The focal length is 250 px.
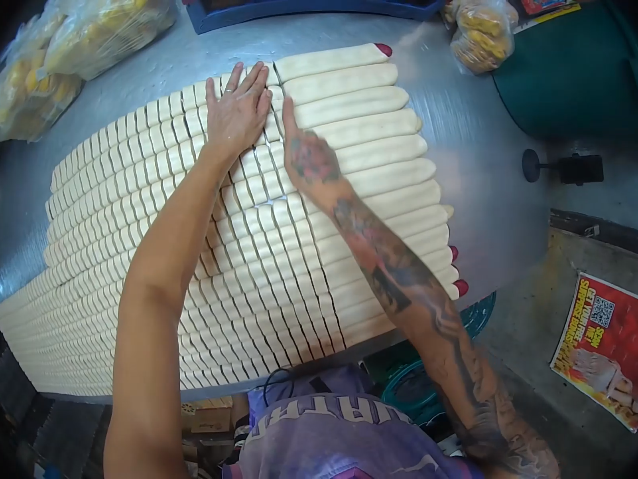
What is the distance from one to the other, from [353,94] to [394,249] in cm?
31.1

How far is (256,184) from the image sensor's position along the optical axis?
41.5 centimetres

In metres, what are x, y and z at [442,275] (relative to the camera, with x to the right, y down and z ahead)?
(0.297, 0.086, 0.533)

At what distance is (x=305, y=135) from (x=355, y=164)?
13.8 cm

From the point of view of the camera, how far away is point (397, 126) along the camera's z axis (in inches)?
17.18

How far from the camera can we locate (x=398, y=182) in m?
0.458

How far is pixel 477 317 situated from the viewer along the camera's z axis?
3.359ft

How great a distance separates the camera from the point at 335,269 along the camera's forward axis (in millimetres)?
485

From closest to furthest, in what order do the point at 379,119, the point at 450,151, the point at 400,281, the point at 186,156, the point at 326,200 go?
1. the point at 400,281
2. the point at 326,200
3. the point at 186,156
4. the point at 379,119
5. the point at 450,151

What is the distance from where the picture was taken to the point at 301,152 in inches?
13.74

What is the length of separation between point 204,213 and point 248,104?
19.1cm

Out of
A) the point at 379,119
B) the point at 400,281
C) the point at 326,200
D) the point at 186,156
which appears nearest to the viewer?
the point at 400,281

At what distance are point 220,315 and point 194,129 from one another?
1.187 feet

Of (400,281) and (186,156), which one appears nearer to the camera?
(400,281)

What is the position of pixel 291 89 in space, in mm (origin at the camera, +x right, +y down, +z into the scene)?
(-52, -277, 389)

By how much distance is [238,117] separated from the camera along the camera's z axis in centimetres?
33.9

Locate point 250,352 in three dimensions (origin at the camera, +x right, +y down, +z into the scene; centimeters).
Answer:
(-15.2, 24.7, 48.4)

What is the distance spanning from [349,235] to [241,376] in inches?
16.87

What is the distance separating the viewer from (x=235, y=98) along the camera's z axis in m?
0.340

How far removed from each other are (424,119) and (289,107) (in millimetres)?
306

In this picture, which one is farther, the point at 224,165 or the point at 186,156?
the point at 186,156

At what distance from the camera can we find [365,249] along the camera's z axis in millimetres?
314
